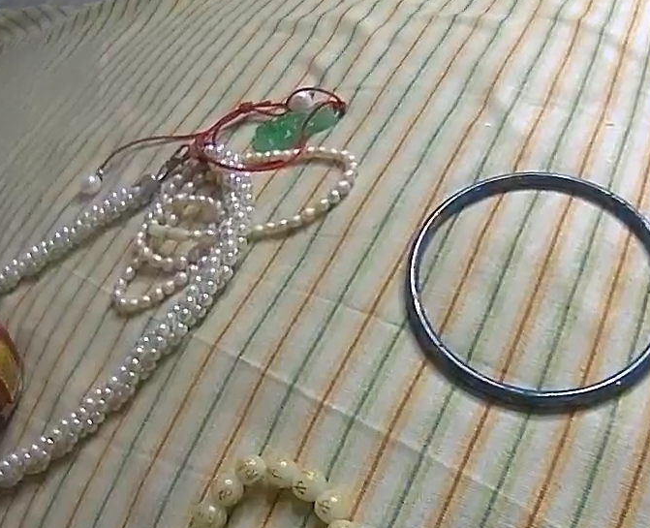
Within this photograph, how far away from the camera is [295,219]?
0.180 meters

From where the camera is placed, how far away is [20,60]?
33.5 centimetres

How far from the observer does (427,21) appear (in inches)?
9.02

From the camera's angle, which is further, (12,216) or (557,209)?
(12,216)

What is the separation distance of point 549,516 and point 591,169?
0.103 meters

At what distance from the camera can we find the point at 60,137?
0.259 metres

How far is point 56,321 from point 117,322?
1.10 inches

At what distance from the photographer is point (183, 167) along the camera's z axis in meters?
0.213

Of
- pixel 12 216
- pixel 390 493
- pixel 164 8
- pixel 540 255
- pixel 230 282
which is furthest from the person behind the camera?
pixel 164 8

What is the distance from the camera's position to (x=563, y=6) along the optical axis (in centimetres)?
21.7

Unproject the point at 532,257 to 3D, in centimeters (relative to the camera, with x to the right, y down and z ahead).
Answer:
(5.4, -0.3, 15.0)

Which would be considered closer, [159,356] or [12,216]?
[159,356]

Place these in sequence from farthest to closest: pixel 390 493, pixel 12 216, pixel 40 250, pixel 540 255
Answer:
pixel 12 216 > pixel 40 250 > pixel 540 255 > pixel 390 493

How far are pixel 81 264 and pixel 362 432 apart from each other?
12.4 cm

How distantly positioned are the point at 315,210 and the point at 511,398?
82 millimetres

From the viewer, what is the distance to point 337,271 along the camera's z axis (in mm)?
166

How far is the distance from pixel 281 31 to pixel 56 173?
11.3cm

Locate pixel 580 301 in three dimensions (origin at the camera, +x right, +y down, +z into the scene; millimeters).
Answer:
(63, 7, 140)

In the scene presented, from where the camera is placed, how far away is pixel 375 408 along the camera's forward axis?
139 millimetres

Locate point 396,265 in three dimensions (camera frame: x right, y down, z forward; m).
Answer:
(0.019, 0.000, 0.161)

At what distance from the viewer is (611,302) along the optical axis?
13.8cm

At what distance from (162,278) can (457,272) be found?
3.63 inches

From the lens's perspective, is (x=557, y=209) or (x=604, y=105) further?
(x=604, y=105)
